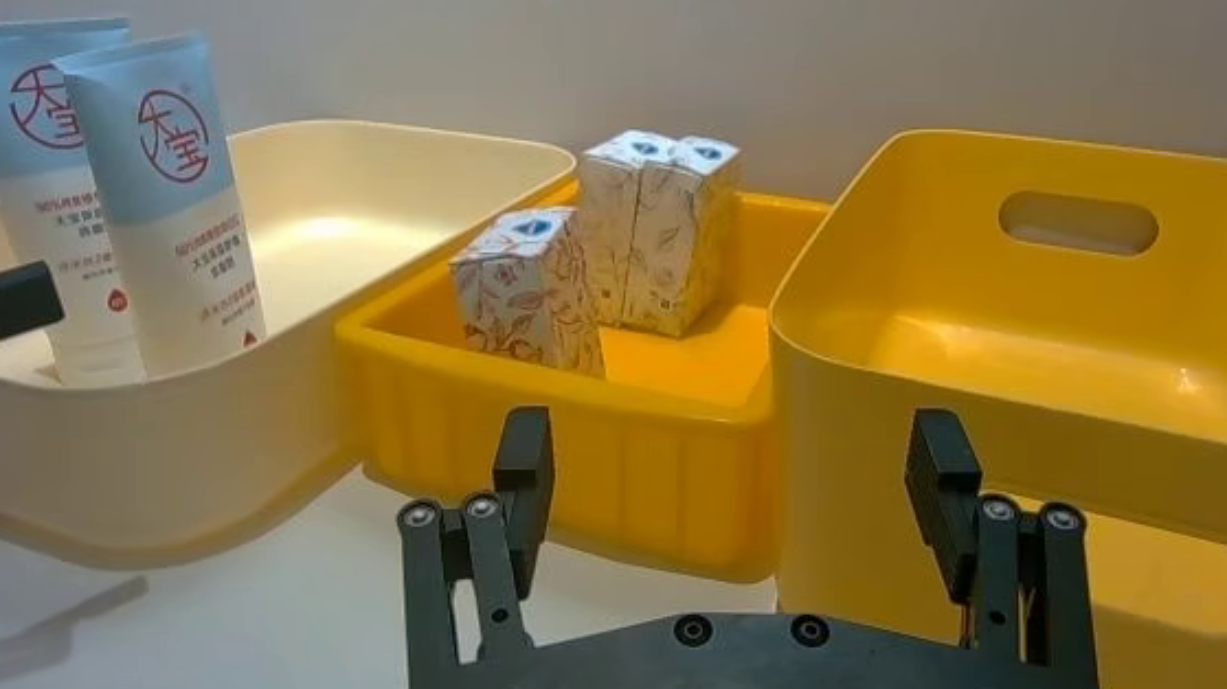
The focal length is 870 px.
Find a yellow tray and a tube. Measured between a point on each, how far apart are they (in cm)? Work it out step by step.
Yellow tray: at (663, 444), depth ≈ 29.9 cm
Tube: at (141, 97), depth ≈ 32.9 cm
Difference in the image plane ≈ 23.8 cm
Depth difference = 32.9 − 29.9 = 3.0 cm
Distance = √(difference in the image plane² + depth difference²) = √(23.8² + 3.0²) = 24.0 cm
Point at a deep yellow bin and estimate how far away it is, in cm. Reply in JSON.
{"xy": [1146, 328], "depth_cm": 46.9}
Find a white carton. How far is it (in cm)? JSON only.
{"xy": [516, 279], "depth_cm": 32.7}
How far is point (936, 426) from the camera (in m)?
0.163
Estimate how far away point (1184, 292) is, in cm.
45.7
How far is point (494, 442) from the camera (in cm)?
32.5
